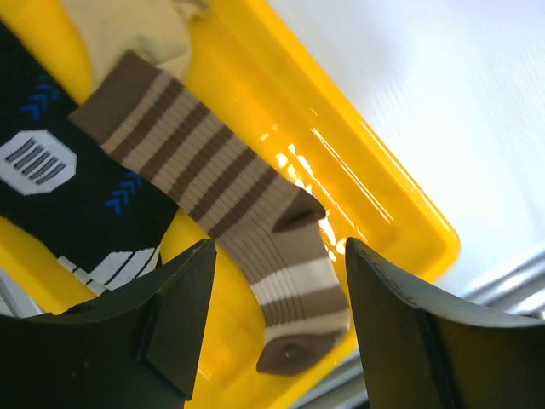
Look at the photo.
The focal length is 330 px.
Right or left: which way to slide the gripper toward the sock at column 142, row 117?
left
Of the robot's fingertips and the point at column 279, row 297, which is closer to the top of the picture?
the robot's fingertips
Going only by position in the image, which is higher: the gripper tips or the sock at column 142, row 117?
the sock at column 142, row 117
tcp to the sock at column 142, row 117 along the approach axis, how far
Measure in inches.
4.8
